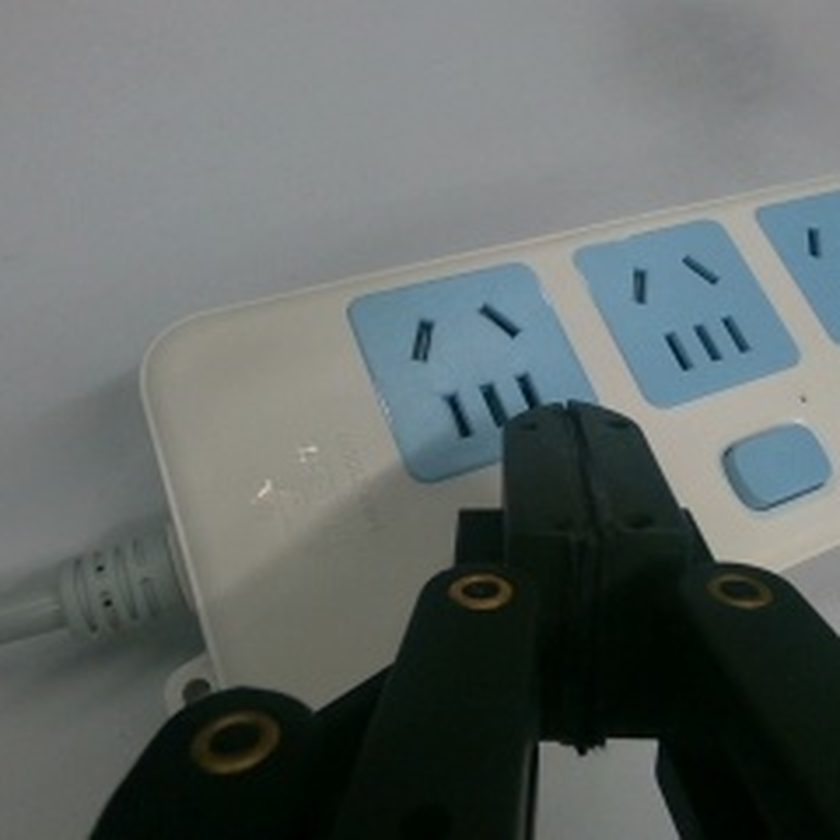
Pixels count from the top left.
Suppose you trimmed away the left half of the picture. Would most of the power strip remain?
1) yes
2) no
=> 1)
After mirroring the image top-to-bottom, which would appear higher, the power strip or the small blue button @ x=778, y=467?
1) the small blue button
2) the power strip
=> 1)
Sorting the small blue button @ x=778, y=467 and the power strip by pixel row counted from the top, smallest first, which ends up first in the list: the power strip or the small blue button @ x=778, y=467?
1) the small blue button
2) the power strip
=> 2)
